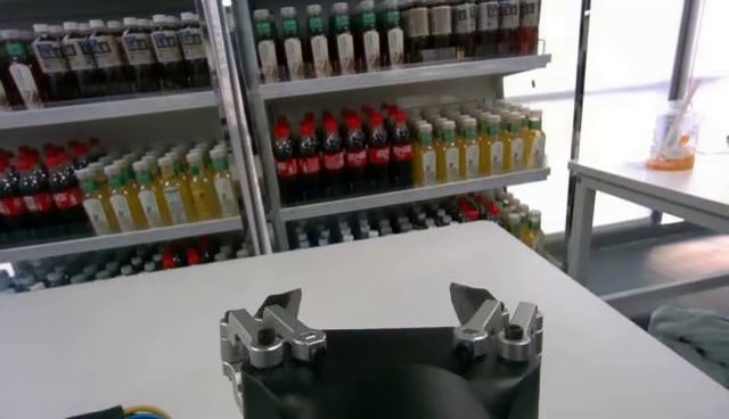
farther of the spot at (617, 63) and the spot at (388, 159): The spot at (617, 63).
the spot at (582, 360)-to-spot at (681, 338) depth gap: 694 mm.
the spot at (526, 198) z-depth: 1790 mm.
